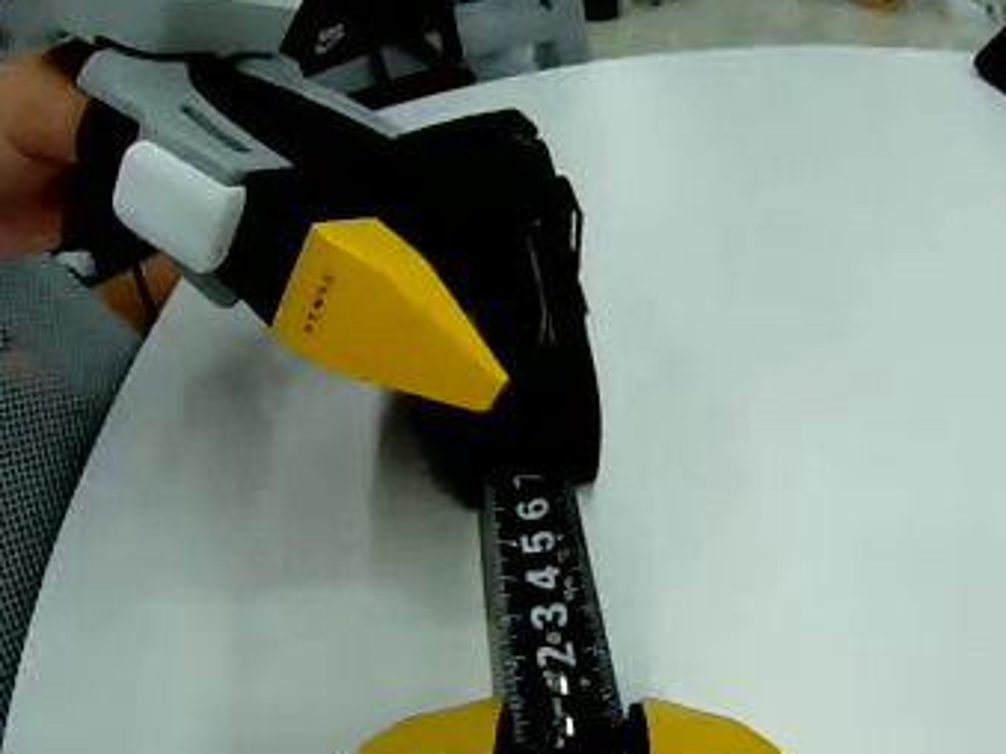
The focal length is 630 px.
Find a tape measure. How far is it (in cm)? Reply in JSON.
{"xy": [553, 672], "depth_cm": 11.6}
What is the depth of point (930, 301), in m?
0.211
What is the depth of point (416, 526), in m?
0.170
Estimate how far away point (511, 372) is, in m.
0.149
